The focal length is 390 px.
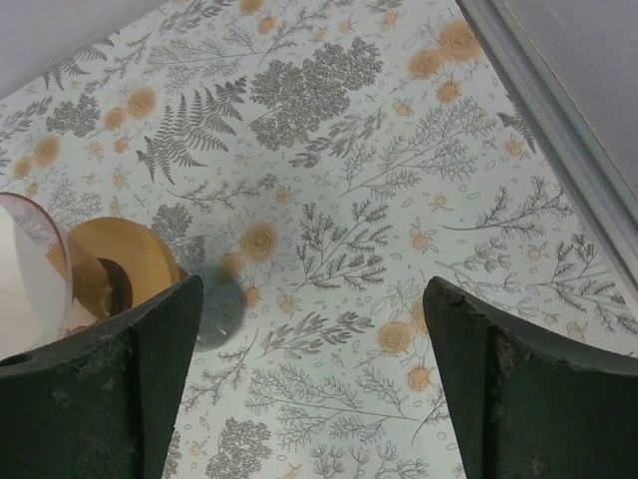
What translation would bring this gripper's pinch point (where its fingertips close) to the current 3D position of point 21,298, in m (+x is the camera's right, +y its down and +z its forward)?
(-0.120, 0.006, 0.010)

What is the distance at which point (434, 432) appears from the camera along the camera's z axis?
1.058ft

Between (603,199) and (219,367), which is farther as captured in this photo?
(219,367)

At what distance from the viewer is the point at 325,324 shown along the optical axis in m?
0.362

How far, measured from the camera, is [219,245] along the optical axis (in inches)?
15.98

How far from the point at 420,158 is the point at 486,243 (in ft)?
0.326

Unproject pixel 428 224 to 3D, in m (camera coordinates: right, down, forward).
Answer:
(0.101, -0.015, 0.354)

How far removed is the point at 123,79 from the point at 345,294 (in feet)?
1.269

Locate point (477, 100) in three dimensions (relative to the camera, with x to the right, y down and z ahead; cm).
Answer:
(14.9, -13.1, 36.3)

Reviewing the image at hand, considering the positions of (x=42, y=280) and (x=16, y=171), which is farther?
(x=16, y=171)

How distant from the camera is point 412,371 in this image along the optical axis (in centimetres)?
33.5

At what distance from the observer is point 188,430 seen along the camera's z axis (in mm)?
379

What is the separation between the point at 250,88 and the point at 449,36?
0.212 m

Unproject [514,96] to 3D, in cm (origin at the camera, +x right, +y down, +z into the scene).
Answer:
(18.2, -13.3, 35.7)

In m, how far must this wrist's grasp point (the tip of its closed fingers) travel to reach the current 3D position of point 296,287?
0.229

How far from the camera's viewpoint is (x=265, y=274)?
0.387 metres

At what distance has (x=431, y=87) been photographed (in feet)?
1.237

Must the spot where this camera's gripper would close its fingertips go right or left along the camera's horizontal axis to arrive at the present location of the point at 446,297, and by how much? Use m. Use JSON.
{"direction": "right", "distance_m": 0.044}

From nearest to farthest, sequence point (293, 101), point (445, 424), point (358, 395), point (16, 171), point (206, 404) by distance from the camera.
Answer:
point (445, 424) → point (358, 395) → point (206, 404) → point (293, 101) → point (16, 171)

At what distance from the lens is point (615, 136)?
0.322 m

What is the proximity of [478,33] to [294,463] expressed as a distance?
44.0 cm

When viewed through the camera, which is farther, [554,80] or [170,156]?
[170,156]

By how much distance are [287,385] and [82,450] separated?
0.303 m

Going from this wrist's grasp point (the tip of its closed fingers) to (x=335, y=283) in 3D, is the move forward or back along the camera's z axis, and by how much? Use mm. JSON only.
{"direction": "forward", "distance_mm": 217}

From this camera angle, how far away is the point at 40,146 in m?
0.500

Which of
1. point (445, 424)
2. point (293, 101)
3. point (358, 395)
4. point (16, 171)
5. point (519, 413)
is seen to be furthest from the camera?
point (16, 171)

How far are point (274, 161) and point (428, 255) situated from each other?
18.2 centimetres
